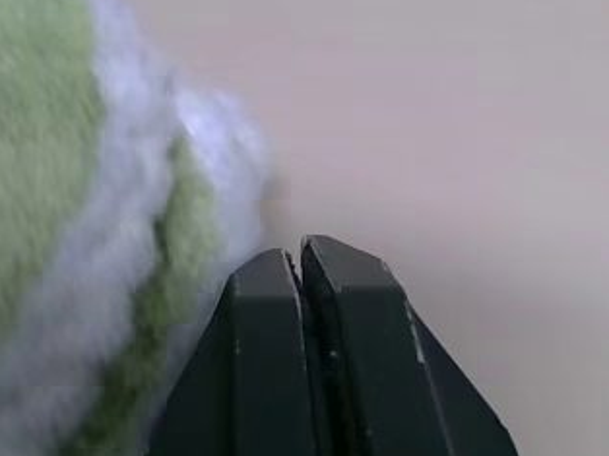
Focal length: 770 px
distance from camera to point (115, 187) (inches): 3.3
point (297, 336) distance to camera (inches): 2.8
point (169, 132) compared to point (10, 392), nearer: point (10, 392)
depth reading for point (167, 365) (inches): 3.3
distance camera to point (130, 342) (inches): 3.3
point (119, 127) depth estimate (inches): 3.5
